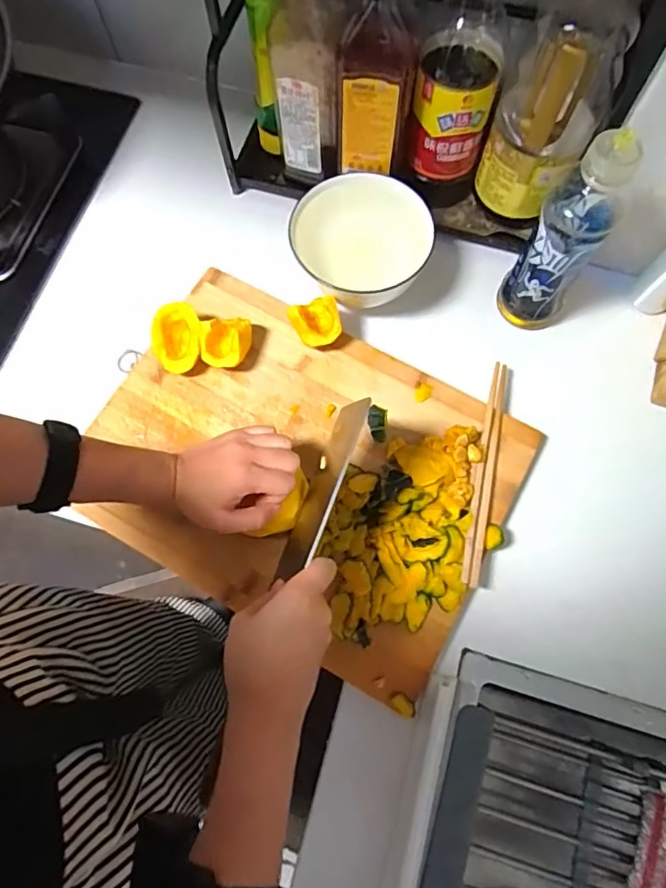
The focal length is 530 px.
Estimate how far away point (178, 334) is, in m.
0.544
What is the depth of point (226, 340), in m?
0.541
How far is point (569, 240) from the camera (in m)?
0.466
